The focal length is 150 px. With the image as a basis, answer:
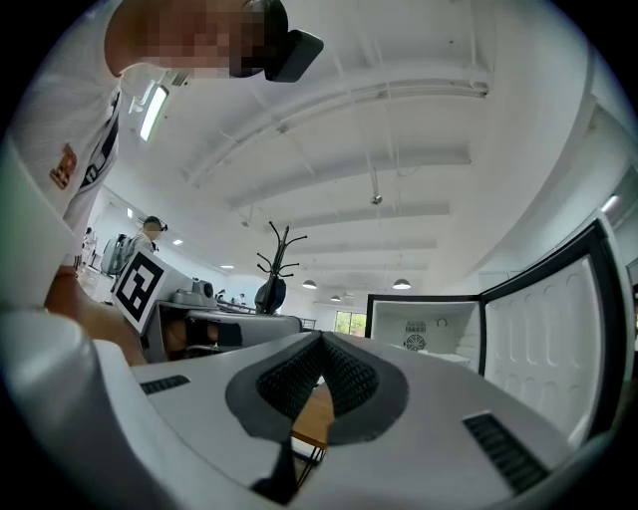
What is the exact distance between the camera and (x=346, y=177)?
319.3cm

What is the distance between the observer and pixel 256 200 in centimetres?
429.0

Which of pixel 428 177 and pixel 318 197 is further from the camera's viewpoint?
pixel 318 197

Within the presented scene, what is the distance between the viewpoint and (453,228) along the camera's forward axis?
3899 millimetres

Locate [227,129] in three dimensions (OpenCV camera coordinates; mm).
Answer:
(-1827, -2446, 2194)

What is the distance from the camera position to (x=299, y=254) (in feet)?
22.77

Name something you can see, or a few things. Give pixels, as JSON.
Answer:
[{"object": "coat stand", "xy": [277, 253]}]

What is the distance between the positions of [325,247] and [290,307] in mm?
3750

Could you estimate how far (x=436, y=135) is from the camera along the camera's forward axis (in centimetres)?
197.4

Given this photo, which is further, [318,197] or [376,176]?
[318,197]

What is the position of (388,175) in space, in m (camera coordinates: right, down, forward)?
(1.554, -1.783, 3.055)

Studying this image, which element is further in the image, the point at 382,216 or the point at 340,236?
the point at 340,236

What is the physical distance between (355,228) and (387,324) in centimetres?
455.7

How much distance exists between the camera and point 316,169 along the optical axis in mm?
3272

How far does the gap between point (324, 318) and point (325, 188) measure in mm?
5927

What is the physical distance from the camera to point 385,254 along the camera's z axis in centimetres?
573.8

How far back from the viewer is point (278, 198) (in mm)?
4266

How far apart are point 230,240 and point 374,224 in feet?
19.25
